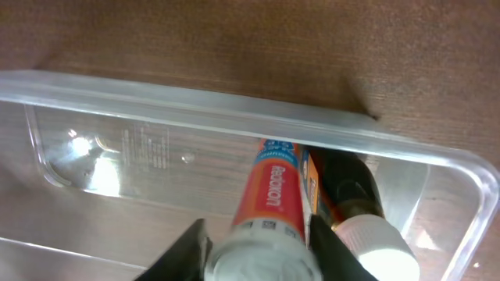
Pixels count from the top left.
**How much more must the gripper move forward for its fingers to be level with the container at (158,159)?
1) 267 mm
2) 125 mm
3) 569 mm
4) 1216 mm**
2

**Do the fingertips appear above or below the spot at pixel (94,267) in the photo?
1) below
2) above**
2

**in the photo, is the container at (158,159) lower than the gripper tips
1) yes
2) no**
2

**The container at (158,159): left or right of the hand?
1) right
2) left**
2

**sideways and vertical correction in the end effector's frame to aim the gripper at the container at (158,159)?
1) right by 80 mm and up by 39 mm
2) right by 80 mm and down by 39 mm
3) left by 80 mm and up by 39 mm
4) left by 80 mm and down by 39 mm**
4

